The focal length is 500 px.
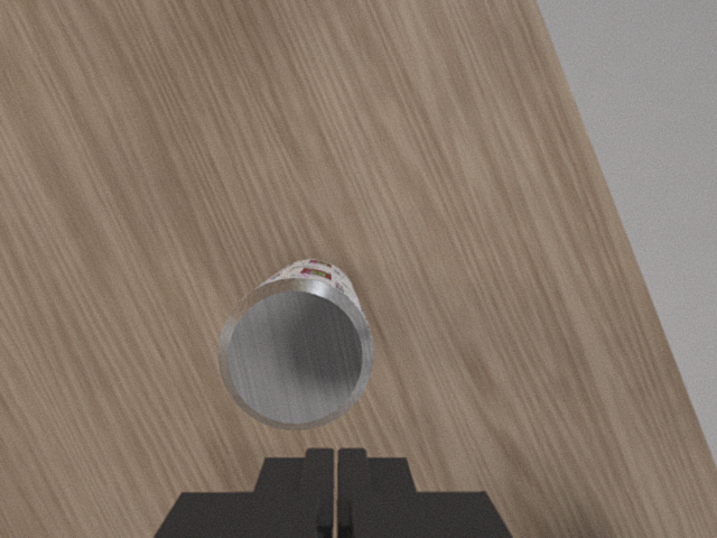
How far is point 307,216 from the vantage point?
0.299 m

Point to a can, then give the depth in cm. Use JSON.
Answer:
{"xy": [297, 348], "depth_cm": 16.9}

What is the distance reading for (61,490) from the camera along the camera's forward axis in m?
0.302

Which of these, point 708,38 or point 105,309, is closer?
point 105,309

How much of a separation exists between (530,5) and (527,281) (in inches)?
6.44

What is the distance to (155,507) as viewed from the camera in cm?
30.6

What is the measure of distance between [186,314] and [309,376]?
0.510 feet

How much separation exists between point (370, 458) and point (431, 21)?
10.46 inches

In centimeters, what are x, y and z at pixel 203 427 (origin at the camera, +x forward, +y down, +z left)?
(30.4, 9.5, 9.3)

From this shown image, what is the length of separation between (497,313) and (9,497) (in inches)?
12.31

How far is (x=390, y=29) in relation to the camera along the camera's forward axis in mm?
294

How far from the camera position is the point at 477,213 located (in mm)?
304

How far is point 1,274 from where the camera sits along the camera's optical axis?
0.292m

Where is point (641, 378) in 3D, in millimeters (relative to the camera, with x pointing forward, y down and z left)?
(316, 68, -177)

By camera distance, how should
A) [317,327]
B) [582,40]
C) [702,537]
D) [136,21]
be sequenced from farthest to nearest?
[582,40], [702,537], [136,21], [317,327]

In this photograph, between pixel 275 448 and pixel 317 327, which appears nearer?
pixel 317 327

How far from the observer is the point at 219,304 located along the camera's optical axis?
0.299m

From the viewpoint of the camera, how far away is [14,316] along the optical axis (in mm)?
294
